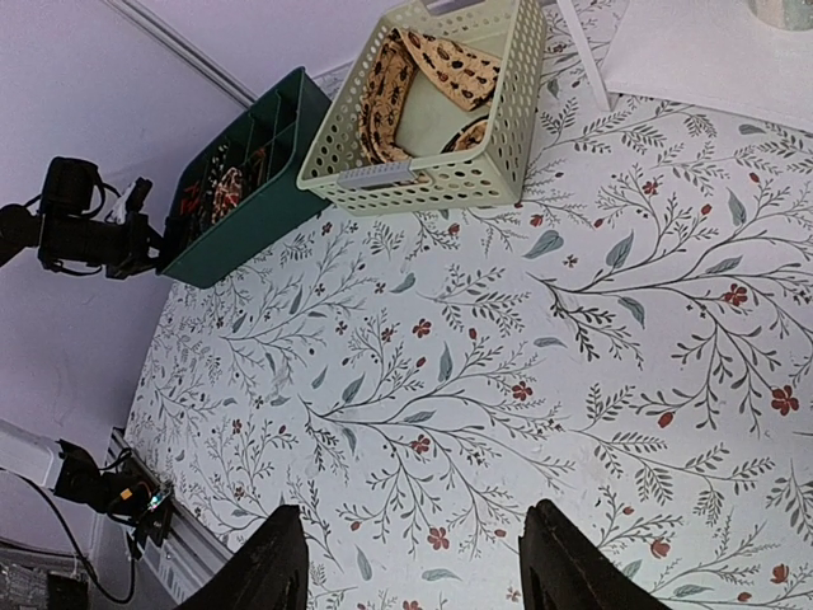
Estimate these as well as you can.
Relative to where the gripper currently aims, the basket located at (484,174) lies 2 in to the right and 2 in up.
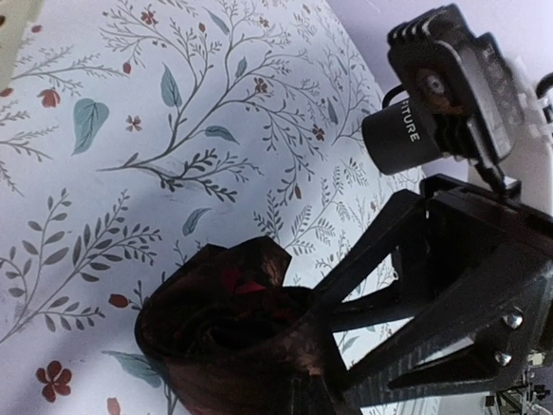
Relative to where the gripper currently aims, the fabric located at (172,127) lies 3 in to the left and 2 in up.
